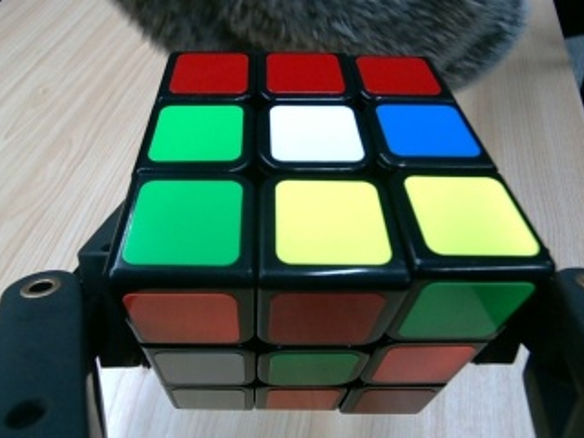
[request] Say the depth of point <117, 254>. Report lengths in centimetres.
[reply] Somewhere near 5.9 centimetres.
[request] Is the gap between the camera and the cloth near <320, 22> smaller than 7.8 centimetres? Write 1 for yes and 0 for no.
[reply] 0
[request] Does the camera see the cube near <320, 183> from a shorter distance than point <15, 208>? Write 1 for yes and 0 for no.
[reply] 1
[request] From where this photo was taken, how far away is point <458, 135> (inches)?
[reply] It's roughly 3.2 inches from the lens.
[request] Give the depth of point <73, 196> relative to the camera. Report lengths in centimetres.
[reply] Approximately 26.0 centimetres.
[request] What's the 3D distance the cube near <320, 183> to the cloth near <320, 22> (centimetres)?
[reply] Roughly 7.7 centimetres in a straight line.
